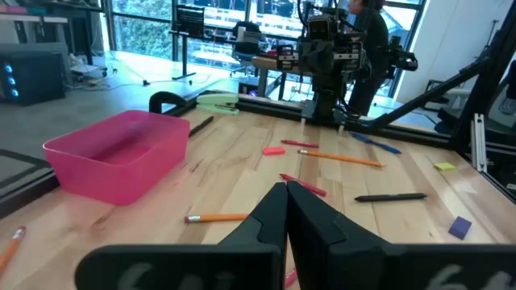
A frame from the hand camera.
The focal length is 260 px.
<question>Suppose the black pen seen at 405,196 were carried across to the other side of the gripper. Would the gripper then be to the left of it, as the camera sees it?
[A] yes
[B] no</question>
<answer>B</answer>
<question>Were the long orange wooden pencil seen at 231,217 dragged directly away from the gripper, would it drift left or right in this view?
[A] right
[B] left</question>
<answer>B</answer>
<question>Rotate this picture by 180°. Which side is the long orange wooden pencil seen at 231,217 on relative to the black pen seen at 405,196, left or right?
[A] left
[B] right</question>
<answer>B</answer>
